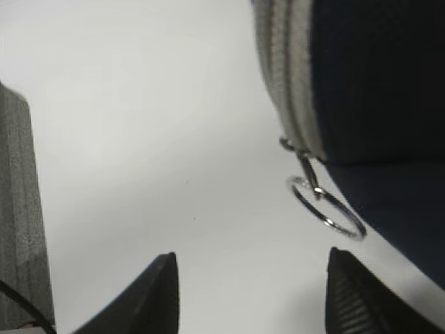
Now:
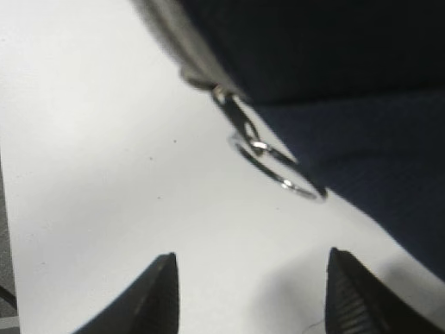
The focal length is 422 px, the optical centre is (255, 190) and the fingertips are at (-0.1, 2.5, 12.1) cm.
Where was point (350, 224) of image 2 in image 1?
[383, 261]
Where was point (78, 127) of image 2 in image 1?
[114, 151]
